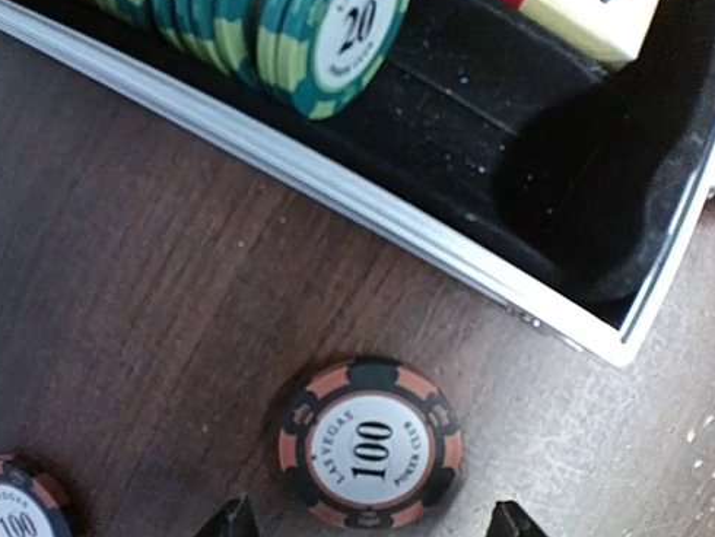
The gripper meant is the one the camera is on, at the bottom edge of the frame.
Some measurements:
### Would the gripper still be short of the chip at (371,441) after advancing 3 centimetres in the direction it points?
nope

